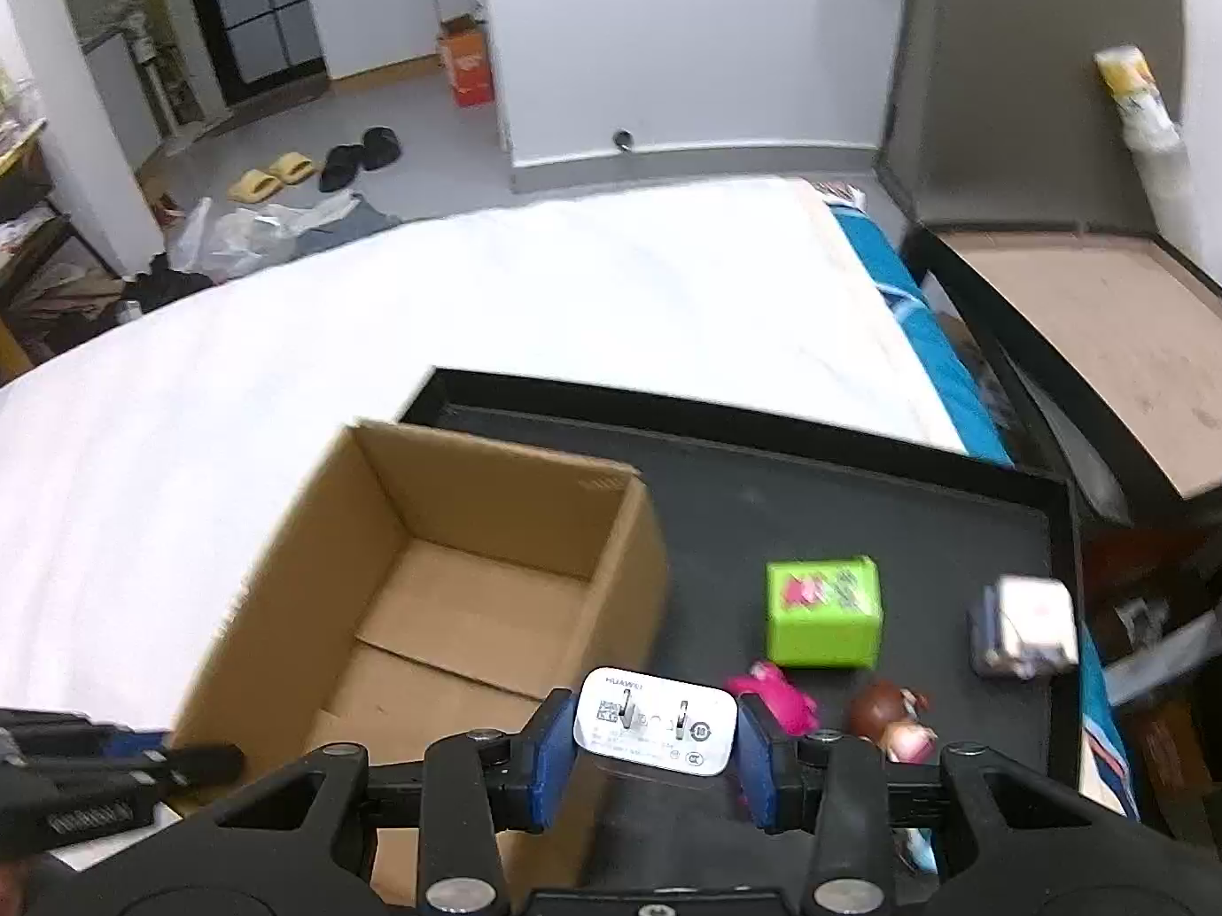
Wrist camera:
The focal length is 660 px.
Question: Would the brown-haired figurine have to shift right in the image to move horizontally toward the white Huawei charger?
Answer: no

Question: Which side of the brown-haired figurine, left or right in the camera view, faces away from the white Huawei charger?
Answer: right

